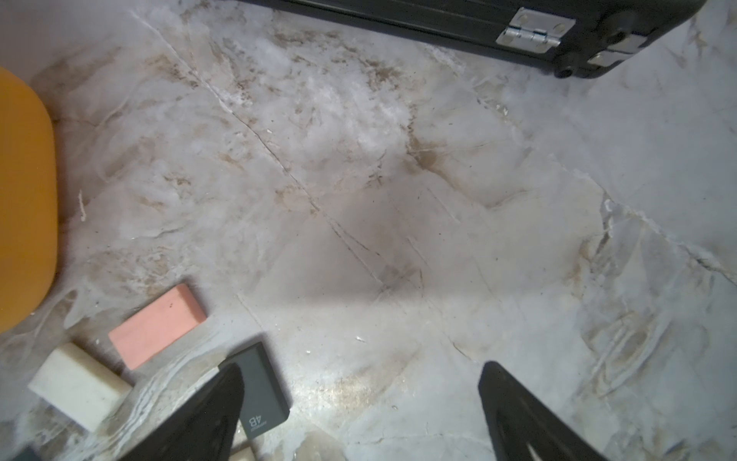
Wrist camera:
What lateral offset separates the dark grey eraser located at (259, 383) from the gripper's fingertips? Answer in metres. left: 0.06m
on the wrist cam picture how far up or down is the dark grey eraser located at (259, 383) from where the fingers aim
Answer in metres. down: 0.05m
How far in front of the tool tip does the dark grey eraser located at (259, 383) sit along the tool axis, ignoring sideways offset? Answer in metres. 0.03m
